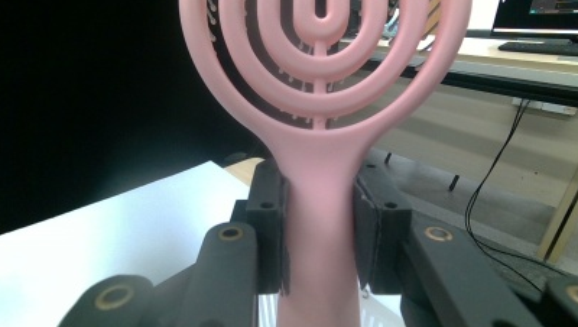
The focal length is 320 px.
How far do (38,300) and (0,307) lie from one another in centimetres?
3.3

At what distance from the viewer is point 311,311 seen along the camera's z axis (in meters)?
0.090

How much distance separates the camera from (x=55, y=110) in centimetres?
44.8

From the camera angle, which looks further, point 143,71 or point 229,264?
point 143,71

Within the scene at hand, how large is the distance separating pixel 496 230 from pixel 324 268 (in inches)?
63.07

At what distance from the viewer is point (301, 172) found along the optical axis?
0.090 meters

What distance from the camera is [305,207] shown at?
0.091 meters

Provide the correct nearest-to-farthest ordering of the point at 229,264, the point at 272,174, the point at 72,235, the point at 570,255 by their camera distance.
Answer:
the point at 229,264 → the point at 272,174 → the point at 72,235 → the point at 570,255

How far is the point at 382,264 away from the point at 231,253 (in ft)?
0.121

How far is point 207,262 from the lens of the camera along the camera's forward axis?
0.062 metres

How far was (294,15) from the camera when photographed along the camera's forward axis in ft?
0.273

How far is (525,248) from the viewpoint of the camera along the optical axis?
1.286 metres

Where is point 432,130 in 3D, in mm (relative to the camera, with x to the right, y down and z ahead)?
(623, -141, 1363)

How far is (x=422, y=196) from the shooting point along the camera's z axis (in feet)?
5.451

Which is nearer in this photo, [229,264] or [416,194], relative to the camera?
[229,264]

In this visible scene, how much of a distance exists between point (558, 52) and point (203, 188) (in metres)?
1.267

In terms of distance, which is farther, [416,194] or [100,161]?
[416,194]

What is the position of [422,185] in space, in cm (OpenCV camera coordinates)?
(74.0, 12.4, 174.3)

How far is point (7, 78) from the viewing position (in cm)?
39.6

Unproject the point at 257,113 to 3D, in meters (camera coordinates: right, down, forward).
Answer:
(-0.008, -0.013, 0.085)

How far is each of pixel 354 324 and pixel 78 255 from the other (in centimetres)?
39.2

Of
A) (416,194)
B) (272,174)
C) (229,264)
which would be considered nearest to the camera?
(229,264)

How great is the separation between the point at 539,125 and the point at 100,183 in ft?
4.240
